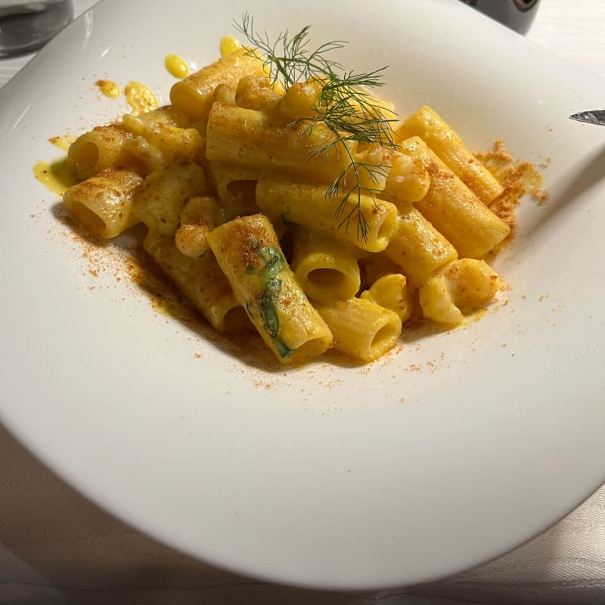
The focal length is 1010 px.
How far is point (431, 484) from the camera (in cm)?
24.5
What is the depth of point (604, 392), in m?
0.260
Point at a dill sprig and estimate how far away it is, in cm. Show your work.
Position in the image: (333, 110)
Edge pixels: (247, 14), (365, 239)
Size in the image = sqrt((365 - 247)**2 + (239 - 14)**2) = 254 px
Actual size ~ 7.8 cm
Distance = focal length * actual size / size in the image = 1010 * 7.8 / 254 = 31.0 cm
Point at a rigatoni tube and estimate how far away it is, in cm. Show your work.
Position in the image: (268, 288)
Edge pixels: (229, 221), (311, 358)
Size in the image = sqrt((311 - 229)**2 + (358 - 221)**2) = 160 px
Actual size ~ 4.5 cm
Distance = focal length * actual size / size in the image = 1010 * 4.5 / 160 = 28.4 cm
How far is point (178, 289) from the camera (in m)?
0.311
